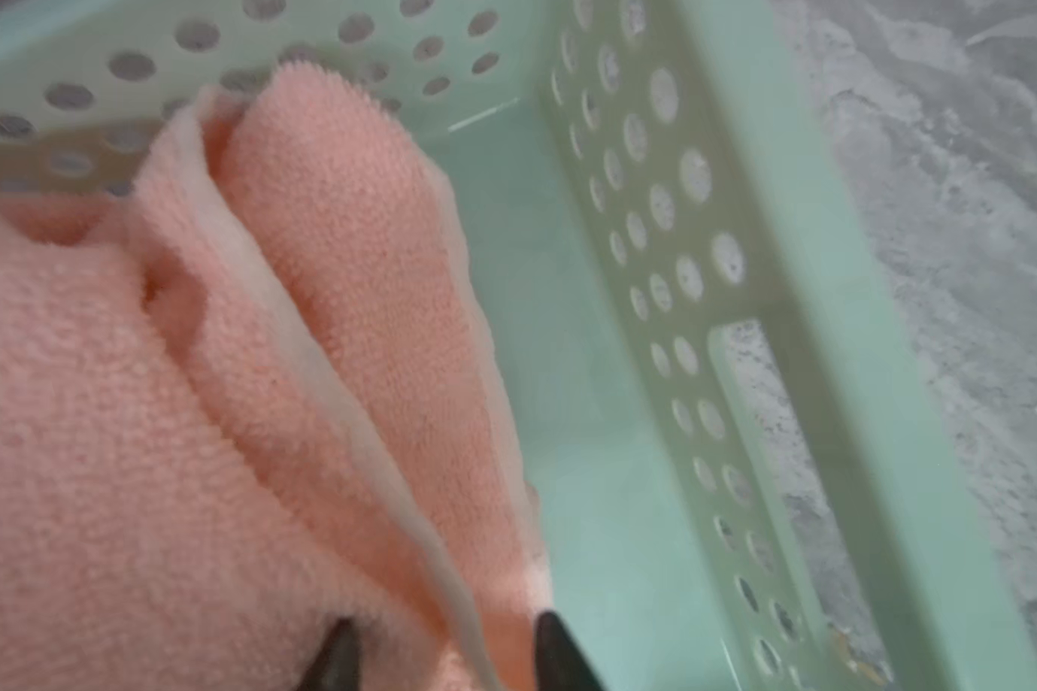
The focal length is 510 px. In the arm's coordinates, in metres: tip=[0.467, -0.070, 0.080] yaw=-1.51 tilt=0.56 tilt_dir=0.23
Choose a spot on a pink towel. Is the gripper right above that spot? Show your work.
Pink towel: at (122, 465)
Where the gripper would land: (442, 642)
Offset right in the picture ≈ -0.049 m
Offset up in the picture ≈ 0.033 m
Picture right, in the arm's axes = (cos(yaw), sin(yaw)) = (cos(-1.51), sin(-1.51)) = (0.061, -0.998)
Picture up, in the arm's axes = (-sin(yaw), cos(yaw)) = (0.998, 0.061)
Move = offset right × picture right + offset up × picture up = -0.049 × (0.061, -0.998) + 0.033 × (0.998, 0.061) = (0.030, 0.051) m
New position = tip + move = (0.467, -0.070) + (0.030, 0.051) = (0.497, -0.019) m
Length of the move = √(0.030² + 0.051²) = 0.059 m
Lined up (within 0.02 m)? 0.059 ≥ 0.02, so no
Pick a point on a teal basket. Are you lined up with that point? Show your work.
Teal basket: at (553, 27)
Where the gripper would land: (442, 642)
Offset right in the picture ≈ 0.027 m
Offset up in the picture ≈ 0.129 m
Picture right, in the arm's axes = (cos(yaw), sin(yaw)) = (cos(-1.51), sin(-1.51)) = (0.061, -0.998)
Picture up, in the arm's axes = (-sin(yaw), cos(yaw)) = (0.998, 0.061)
Move = offset right × picture right + offset up × picture up = 0.027 × (0.061, -0.998) + 0.129 × (0.998, 0.061) = (0.130, -0.019) m
New position = tip + move = (0.467, -0.070) + (0.130, -0.019) = (0.597, -0.089) m
Length of the move = √(0.130² + (-0.019)²) = 0.131 m
Lined up (within 0.02 m)? 0.131 ≥ 0.02, so no
